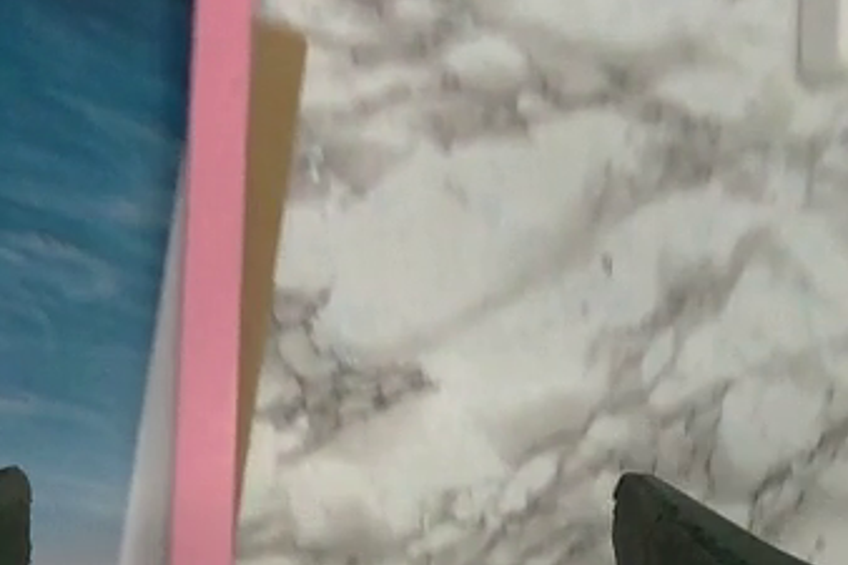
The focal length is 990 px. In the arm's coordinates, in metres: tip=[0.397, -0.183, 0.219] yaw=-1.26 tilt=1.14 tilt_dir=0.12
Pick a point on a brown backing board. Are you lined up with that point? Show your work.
Brown backing board: at (279, 136)
Going straight down, the gripper lands at: (112, 554)
Offset right in the picture ≈ 0.054 m
Offset up in the picture ≈ 0.160 m
Picture right, in the arm's axes = (cos(yaw), sin(yaw)) = (cos(-1.26), sin(-1.26)) = (0.306, -0.952)
Picture up, in the arm's axes = (-sin(yaw), cos(yaw)) = (0.952, 0.306)
Move = offset right * picture right + offset up * picture up = 0.054 * (0.306, -0.952) + 0.160 * (0.952, 0.306) = (0.169, -0.002) m
New position = tip + move = (0.397, -0.183) + (0.169, -0.002) = (0.566, -0.185) m
Length of the move = sqrt(0.169^2 + (-0.002)^2) = 0.169 m
Lined up (within 0.02 m)? 0.169 >= 0.02, so no
